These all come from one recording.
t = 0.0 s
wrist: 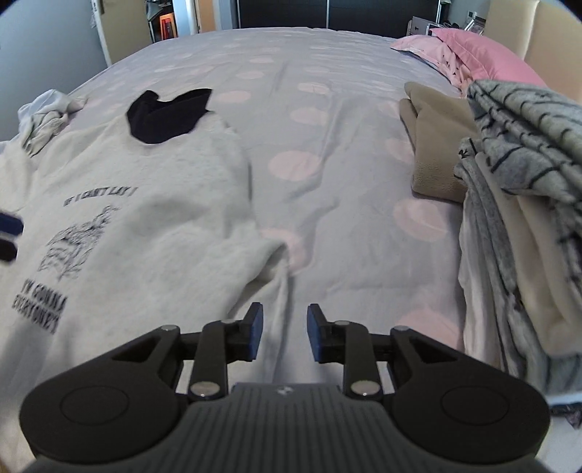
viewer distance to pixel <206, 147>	33.2 cm
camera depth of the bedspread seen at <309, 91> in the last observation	51.5 cm
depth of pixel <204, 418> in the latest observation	4.5 cm
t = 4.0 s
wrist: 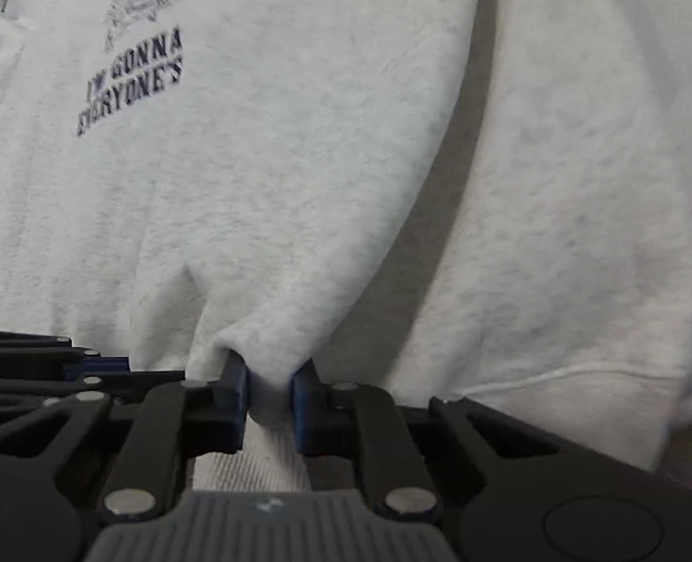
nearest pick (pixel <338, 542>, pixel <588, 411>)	Pixel <338, 542>
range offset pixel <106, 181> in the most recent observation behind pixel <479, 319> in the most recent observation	12.1 cm
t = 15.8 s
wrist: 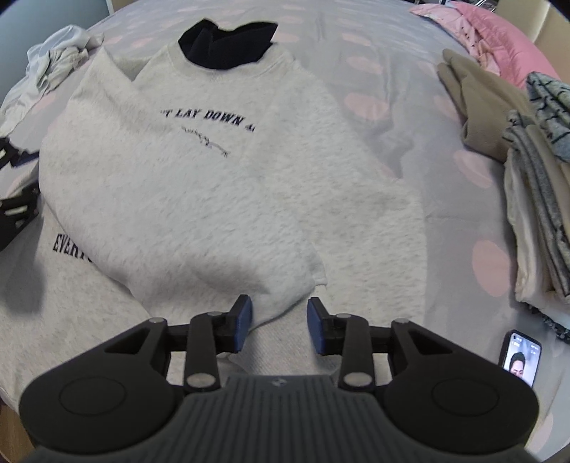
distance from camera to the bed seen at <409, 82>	38.6 cm
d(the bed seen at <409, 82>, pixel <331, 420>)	51.6 cm
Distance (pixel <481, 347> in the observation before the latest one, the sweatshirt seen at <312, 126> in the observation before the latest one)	9.6 cm
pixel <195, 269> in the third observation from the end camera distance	23.2 cm
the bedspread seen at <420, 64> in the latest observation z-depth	43.7 cm
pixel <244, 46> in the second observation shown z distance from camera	19.0 cm
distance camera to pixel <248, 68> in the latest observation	32.6 cm
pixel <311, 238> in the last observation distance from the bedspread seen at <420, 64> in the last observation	52.3 cm
